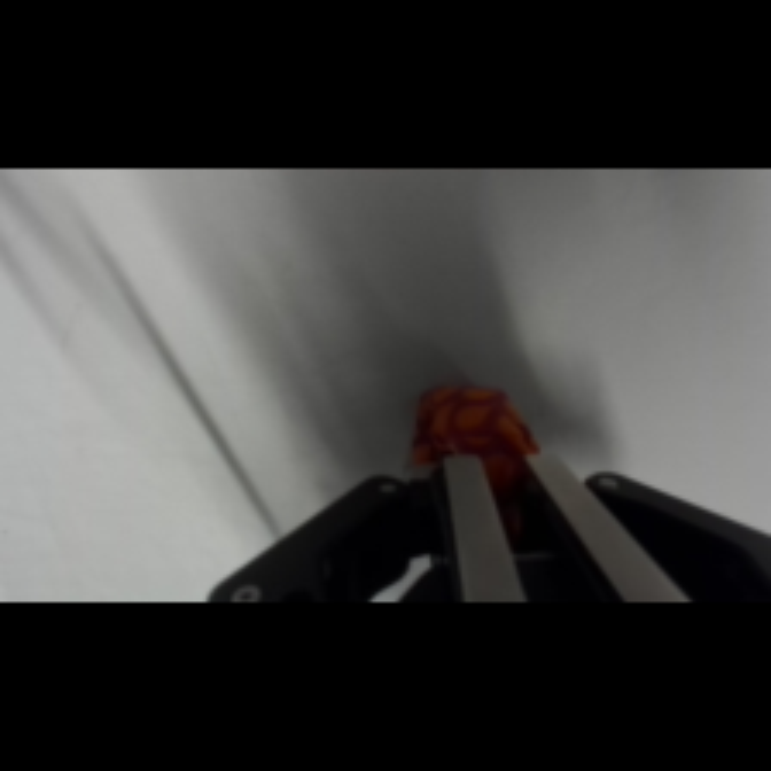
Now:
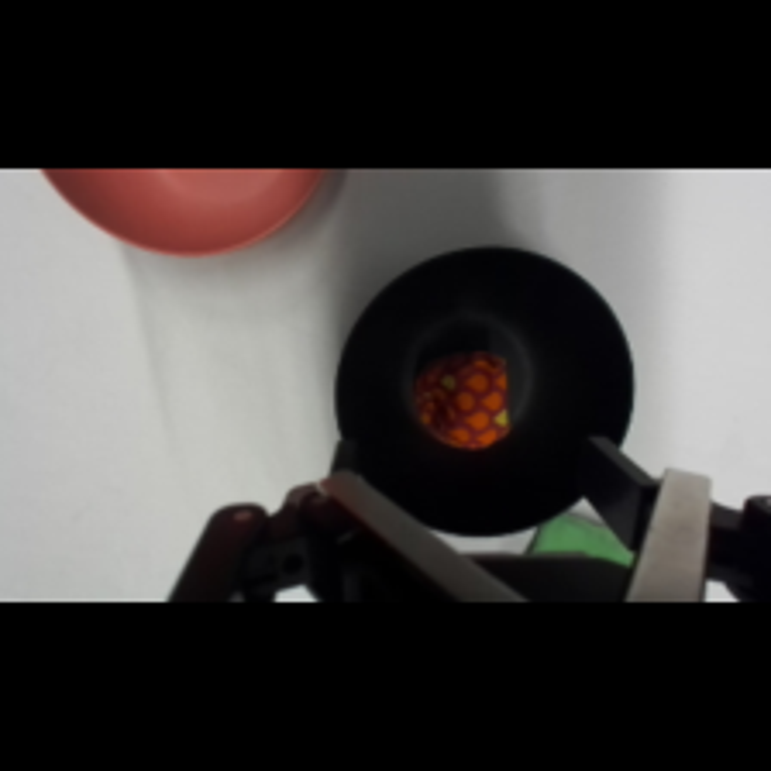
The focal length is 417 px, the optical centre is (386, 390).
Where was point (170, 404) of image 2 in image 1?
out of view
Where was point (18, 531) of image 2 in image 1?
out of view
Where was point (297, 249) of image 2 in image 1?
out of view
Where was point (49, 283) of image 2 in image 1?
out of view
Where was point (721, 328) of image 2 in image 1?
out of view
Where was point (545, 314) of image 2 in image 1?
out of view
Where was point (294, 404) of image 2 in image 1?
out of view
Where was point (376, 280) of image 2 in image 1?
out of view
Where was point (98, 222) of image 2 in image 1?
out of view
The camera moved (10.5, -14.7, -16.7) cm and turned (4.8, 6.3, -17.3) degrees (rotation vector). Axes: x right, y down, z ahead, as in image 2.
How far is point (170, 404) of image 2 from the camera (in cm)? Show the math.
Match in image 1: out of view, so can't triangulate
Estimated depth ≈ 30.6 cm
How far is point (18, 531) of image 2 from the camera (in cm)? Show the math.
Match in image 1: out of view, so can't triangulate
Estimated depth ≈ 32.3 cm
